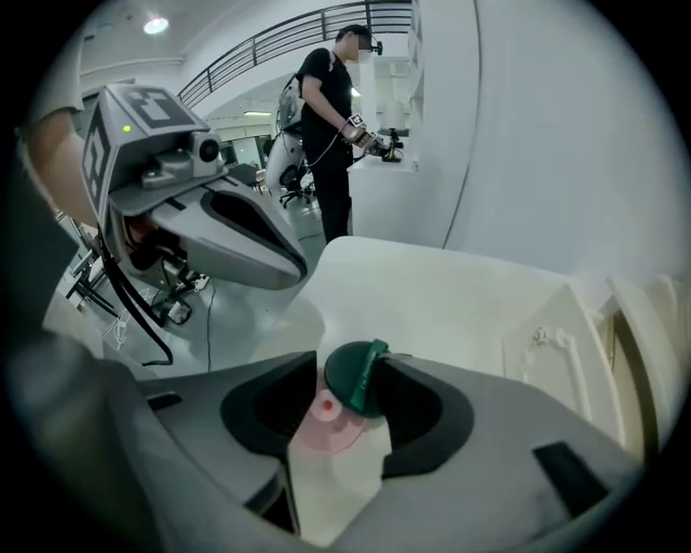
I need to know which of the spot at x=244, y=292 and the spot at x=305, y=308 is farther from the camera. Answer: The spot at x=244, y=292.
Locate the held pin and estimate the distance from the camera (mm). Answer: Can't see any held pin.
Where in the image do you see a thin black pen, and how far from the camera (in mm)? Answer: No thin black pen visible.
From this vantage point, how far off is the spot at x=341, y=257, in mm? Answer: 206 mm.
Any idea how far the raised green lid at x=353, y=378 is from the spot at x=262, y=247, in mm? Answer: 109 mm.
